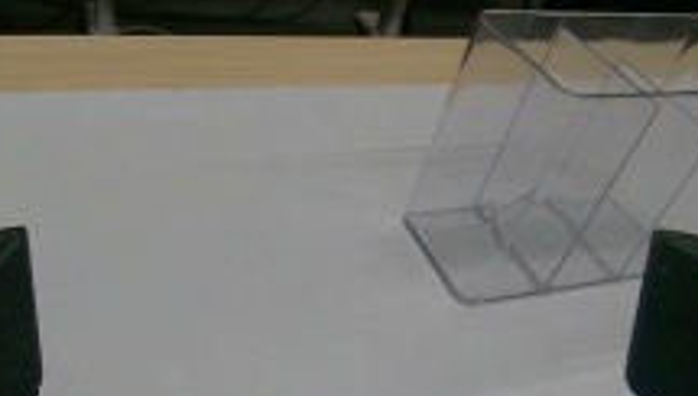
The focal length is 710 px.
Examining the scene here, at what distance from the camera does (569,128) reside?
280 mm

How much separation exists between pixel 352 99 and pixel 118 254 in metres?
0.18

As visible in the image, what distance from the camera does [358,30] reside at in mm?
1970

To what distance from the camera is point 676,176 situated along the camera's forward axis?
0.28 m

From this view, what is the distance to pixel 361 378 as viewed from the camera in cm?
25.3

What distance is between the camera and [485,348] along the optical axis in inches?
10.99

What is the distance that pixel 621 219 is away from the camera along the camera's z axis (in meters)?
0.29

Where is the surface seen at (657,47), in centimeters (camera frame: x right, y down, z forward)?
(13.0, -6.3, 31.7)

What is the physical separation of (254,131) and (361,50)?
173mm

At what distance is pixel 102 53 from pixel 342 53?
0.16 m

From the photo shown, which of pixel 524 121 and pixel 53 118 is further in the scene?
pixel 53 118

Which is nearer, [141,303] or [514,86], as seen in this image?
[141,303]

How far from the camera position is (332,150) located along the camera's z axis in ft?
1.19

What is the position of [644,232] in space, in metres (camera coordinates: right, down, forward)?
(0.119, 0.014, 0.296)

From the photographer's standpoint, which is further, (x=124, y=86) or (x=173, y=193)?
(x=124, y=86)

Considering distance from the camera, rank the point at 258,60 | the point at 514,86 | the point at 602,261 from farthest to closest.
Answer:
the point at 258,60 → the point at 602,261 → the point at 514,86

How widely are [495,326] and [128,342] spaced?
0.15m

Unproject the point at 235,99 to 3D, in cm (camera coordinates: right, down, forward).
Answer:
(-6.2, -5.3, 38.2)

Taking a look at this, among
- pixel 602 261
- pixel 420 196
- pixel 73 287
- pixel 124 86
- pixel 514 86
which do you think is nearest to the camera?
pixel 73 287

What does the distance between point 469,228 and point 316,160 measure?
8.3 cm

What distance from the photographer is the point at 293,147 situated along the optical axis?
14.15 inches

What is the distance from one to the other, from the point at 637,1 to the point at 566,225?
127.5cm

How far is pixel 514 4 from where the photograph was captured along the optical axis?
2.38m
